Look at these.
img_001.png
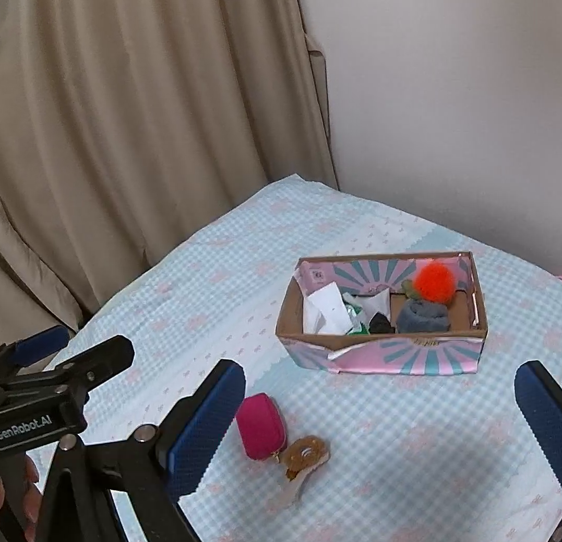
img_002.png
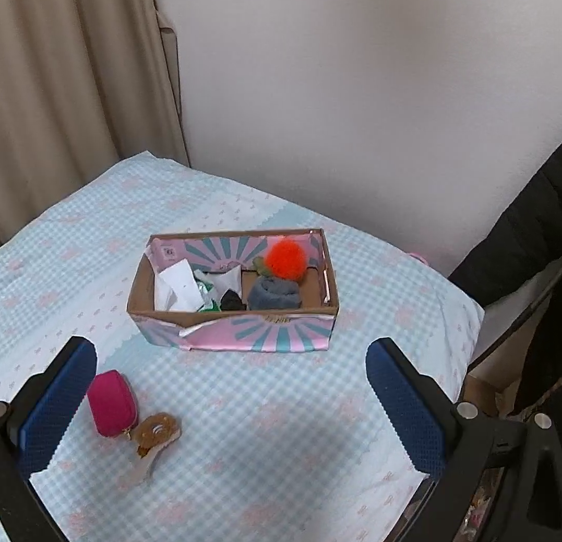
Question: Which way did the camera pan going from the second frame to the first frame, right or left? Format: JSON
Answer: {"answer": "left"}

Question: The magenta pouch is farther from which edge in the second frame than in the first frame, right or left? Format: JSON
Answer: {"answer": "right"}

